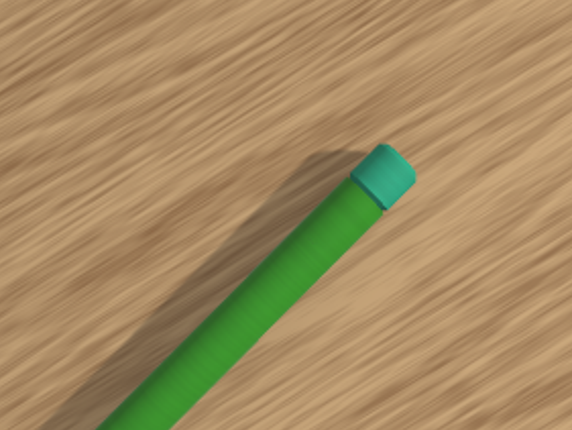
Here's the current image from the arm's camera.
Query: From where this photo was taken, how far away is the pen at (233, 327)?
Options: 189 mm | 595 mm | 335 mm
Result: 189 mm
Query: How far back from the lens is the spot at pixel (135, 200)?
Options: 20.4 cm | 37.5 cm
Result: 20.4 cm
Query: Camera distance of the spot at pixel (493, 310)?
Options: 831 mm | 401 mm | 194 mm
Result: 194 mm
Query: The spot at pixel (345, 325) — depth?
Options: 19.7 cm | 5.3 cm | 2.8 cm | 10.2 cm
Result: 19.7 cm
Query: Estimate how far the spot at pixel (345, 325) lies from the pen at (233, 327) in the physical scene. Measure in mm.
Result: 23 mm
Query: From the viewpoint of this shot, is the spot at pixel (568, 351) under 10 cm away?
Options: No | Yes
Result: No
